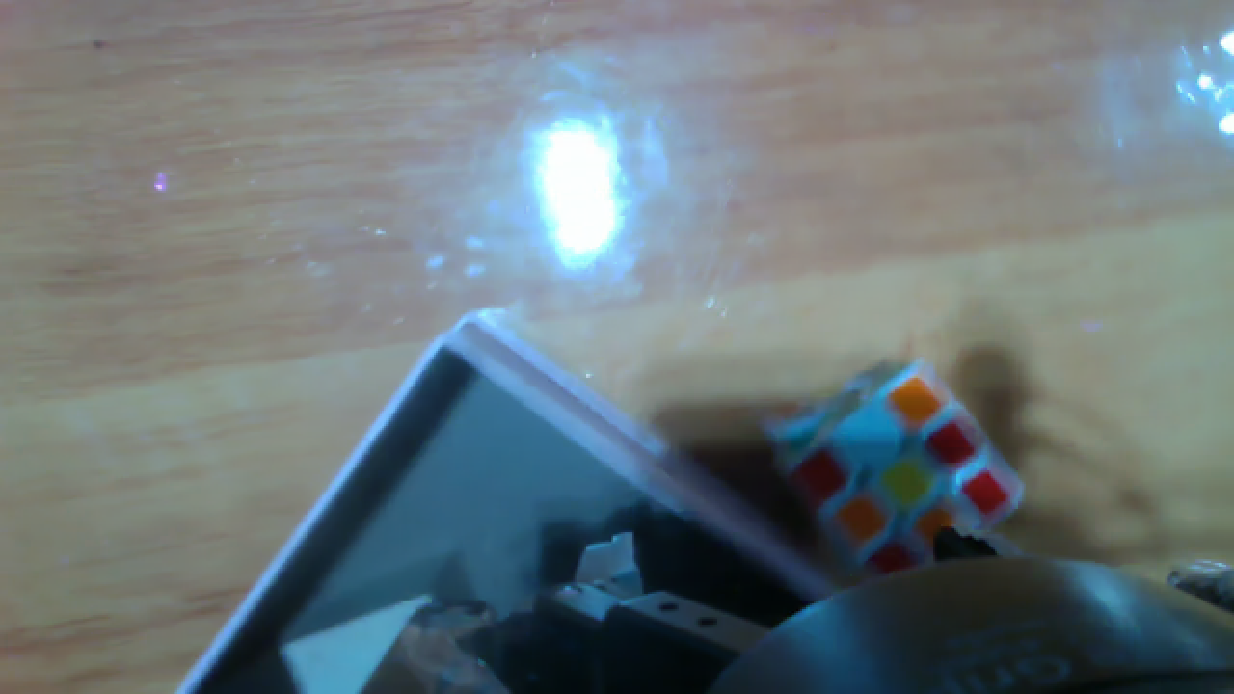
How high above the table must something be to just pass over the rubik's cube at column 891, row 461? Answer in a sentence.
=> Its top is 57mm up.
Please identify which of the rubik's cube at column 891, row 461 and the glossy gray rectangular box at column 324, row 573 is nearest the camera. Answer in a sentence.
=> That's the rubik's cube.
